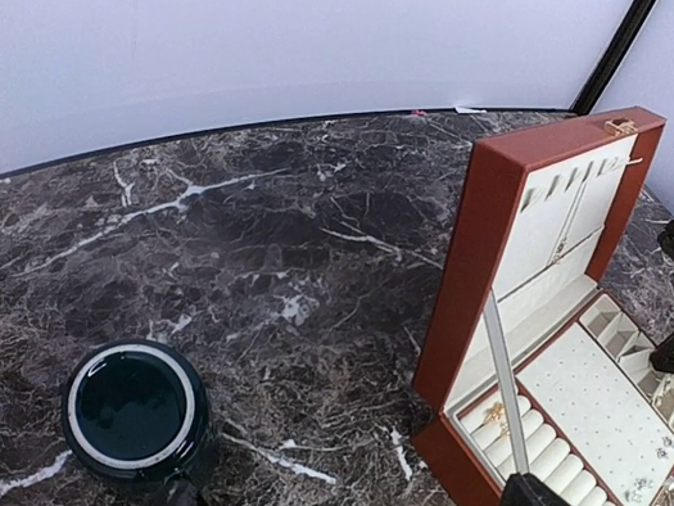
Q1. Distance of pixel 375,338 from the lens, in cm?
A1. 36 cm or so.

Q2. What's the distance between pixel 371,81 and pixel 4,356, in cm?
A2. Estimated: 52 cm.

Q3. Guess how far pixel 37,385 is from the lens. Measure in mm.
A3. 264 mm or so.

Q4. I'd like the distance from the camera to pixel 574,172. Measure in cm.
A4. The depth is 24 cm.

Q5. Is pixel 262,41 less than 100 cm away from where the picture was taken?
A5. Yes.

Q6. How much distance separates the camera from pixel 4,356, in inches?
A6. Estimated at 11 in.

